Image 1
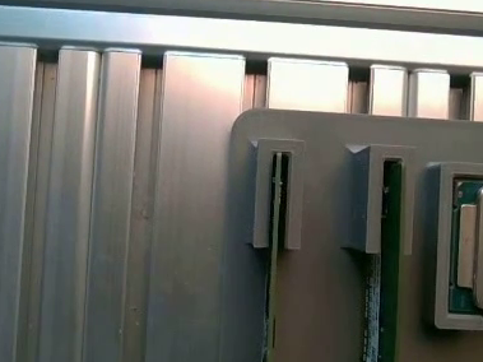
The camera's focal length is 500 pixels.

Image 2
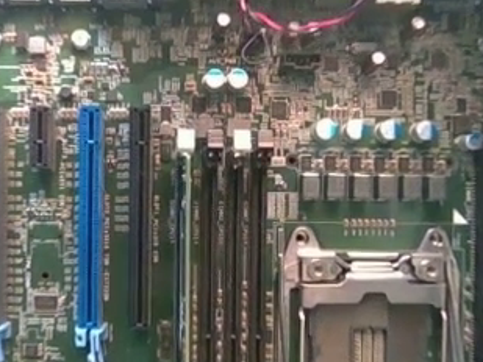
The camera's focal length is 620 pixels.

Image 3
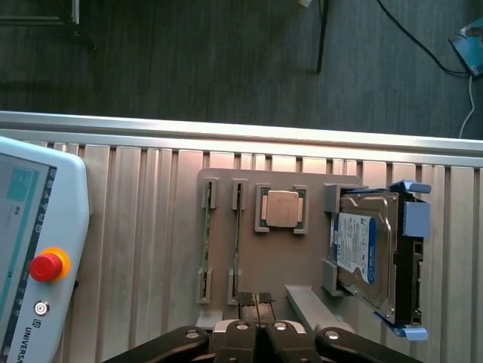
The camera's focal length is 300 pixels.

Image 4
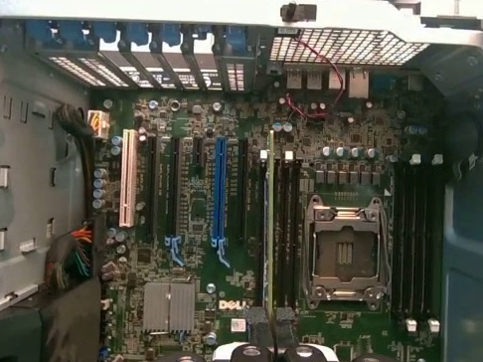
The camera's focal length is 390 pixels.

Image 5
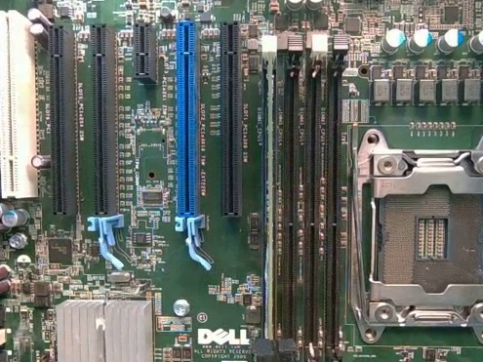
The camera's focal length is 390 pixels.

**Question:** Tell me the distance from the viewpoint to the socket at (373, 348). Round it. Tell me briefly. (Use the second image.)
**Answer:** Estimated at 0.27 meters.

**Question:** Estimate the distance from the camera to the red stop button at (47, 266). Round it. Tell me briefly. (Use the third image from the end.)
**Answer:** It's 0.31 meters away.

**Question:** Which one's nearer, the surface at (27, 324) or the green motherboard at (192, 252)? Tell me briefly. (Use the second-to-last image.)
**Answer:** The surface at (27, 324), by the look of it.

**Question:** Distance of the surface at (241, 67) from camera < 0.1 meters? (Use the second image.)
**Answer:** No

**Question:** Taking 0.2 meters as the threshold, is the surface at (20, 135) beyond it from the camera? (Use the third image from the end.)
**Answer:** Yes

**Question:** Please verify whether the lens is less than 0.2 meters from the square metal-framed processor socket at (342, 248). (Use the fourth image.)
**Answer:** No

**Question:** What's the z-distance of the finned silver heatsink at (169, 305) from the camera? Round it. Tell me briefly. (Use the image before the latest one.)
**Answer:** I'd estimate 0.35 meters.

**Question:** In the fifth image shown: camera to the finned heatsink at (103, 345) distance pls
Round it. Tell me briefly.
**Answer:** Estimated at 0.19 meters.

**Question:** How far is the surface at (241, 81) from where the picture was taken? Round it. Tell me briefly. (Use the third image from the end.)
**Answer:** 1.24 meters, roughly.

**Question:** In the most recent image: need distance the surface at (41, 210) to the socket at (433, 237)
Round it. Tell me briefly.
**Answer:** Close to 0.20 meters.

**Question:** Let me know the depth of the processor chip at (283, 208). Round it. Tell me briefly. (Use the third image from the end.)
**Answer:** 0.36 meters, roughly.

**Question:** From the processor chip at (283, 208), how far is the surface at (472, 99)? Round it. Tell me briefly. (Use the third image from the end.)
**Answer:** Somewhere around 1.41 meters.

